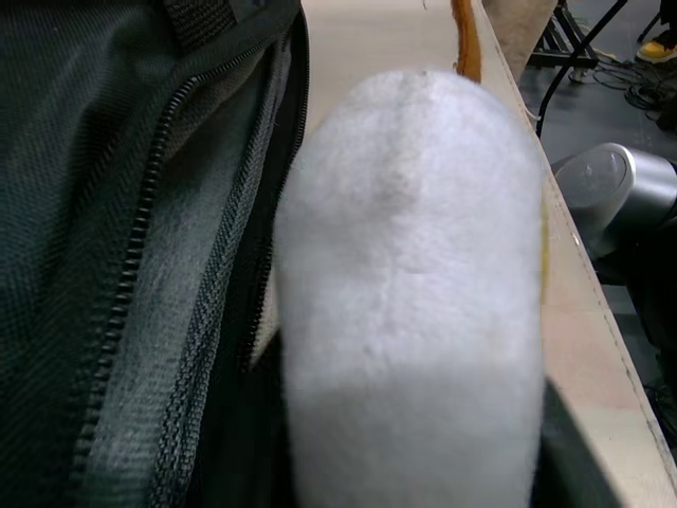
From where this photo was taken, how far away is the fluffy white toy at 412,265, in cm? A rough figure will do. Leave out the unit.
5
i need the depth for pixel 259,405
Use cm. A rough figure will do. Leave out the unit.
6
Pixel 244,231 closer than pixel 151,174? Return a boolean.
false
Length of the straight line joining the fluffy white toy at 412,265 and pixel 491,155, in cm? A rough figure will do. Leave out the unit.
2
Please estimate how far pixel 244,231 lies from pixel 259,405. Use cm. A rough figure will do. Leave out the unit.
6
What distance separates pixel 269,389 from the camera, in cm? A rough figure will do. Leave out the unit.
6
